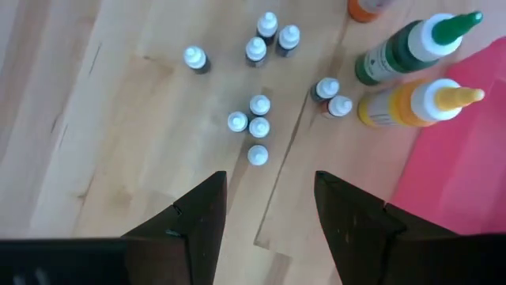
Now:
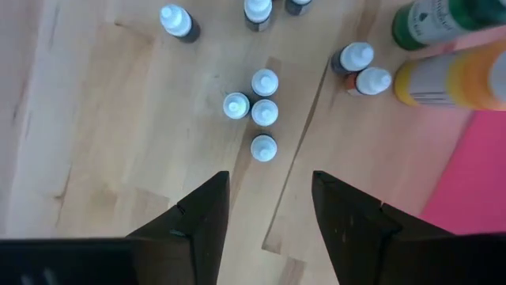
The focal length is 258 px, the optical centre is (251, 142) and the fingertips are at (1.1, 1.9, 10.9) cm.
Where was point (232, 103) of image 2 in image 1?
[235, 118]
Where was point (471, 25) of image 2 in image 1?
[400, 70]
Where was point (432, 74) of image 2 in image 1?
[382, 102]
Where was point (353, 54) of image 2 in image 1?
[324, 85]
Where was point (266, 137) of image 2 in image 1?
[259, 146]
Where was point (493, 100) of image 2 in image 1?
[420, 122]
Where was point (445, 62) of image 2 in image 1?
[388, 94]
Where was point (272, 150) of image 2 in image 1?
[265, 157]
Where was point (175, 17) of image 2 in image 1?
[195, 54]
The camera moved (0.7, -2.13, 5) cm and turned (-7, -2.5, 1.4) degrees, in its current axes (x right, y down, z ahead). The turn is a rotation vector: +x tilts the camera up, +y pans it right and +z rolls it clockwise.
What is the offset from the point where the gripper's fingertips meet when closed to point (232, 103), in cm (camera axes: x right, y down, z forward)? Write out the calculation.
Match in image 1: (235, 118)
Lens distortion: small
Without the rotation = (235, 118) rotated by (7, 2.5, -1.4) degrees = (245, 86)
Parallax in y = 86 - 103 = -17 px
Pixels from centre = 86 - 142 = -56 px
Depth = (focal length * move down - pixels from centre * move ahead) / parallax = (258 * (-2.13) - (-56) * 5) / (-17) = (-549.54 - (-280)) / (-17) = -269.54 / (-17) = 15.9 cm
Right of the camera = (x - centre x) * depth / focal length = (232 - 251) * 15.9 / 258 = -1.2 cm
Down from the camera = (y - centre y) * depth / focal length = (103 - 142) * 15.9 / 258 = -2.4 cm
From the fingertips = (right, down, depth) - fingertips = (-1.2, -2.4, 15.9) - (1.1, 1.9, 10.9) = (-2.3, -4.3, 5.0) cm
Would the fingertips close on that exact spot? no
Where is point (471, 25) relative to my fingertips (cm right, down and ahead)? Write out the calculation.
Match in image 1: (400, 70)
Lens distortion: small
Without the rotation = (400, 70) rotated by (7, 2.5, -1.4) degrees = (420, 28)
Parallax in x = 420 - 471 = -51 px
Pixels from centre = 420 - 251 = 169 px
Depth = (focal length * move right - pixels from centre * move ahead) / parallax = (258 * 0.7 - 169 * 5) / (-51) = (180.6 - 845) / (-51) = -664.4 / (-51) = 13.0 cm
Right of the camera ≈ 11.2 cm
Down from the camera ≈ -6.0 cm
From the fingertips = (right, down, depth) - fingertips = (11.2, -6.0, 13.0) - (1.1, 1.9, 10.9) = (10.1, -7.9, 2.1) cm
Would the fingertips close on that exact spot? no
